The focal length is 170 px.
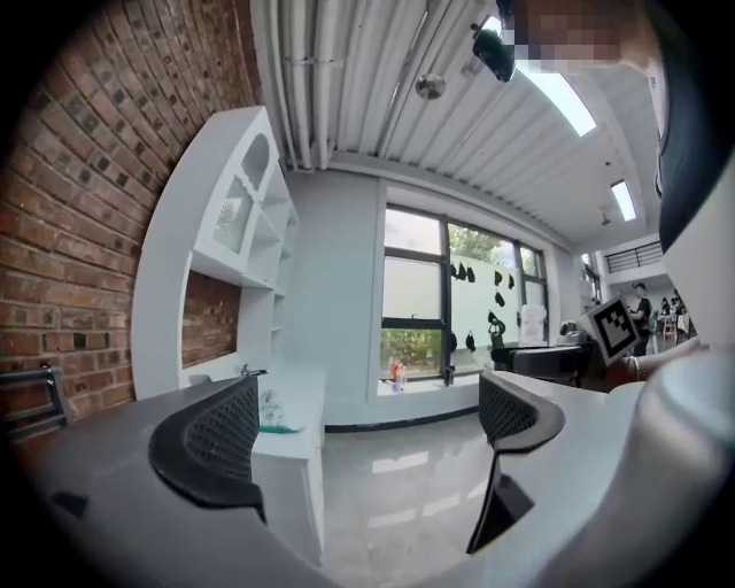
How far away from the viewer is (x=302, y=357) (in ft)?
4.595

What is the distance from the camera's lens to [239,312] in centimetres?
96.2

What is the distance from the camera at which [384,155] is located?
68.47 inches

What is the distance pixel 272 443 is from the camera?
350mm

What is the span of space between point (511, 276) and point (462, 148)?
2246 millimetres

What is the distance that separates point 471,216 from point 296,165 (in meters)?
2.378

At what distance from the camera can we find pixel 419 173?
185.2cm

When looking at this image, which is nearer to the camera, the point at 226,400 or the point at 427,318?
the point at 226,400

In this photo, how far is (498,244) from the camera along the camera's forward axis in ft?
8.581

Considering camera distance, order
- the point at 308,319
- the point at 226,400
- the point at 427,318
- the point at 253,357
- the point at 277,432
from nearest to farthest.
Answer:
the point at 226,400 < the point at 277,432 < the point at 253,357 < the point at 308,319 < the point at 427,318

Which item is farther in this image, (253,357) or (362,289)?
(362,289)

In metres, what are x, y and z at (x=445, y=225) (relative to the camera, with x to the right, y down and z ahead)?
(1.021, -0.963, 2.290)

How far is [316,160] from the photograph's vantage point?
57.82 inches

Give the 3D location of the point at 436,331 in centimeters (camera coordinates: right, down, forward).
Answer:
(81.2, 48.5, 212.3)

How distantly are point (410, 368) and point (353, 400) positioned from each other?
82.5 cm

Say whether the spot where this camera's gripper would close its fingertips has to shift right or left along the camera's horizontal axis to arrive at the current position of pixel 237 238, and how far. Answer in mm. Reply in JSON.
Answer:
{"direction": "left", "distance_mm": 528}

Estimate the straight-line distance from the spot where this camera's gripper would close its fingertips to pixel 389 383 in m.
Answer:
1.958

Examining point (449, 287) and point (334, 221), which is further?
point (449, 287)

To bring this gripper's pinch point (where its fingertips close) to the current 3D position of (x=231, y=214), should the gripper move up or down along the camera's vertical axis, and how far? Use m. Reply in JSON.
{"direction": "up", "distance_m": 0.336}

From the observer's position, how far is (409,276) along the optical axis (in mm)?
2096

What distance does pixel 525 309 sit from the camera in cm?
199.2

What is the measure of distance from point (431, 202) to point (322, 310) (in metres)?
1.919

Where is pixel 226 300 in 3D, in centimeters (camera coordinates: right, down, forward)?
(-95.1, 4.6, 94.2)

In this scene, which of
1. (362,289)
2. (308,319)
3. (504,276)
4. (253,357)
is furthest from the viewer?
(504,276)

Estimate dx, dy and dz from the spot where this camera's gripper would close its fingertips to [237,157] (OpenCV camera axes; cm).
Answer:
(-47.5, -52.0, 30.8)

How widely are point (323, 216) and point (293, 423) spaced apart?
168.7cm

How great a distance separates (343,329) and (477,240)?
7.972ft
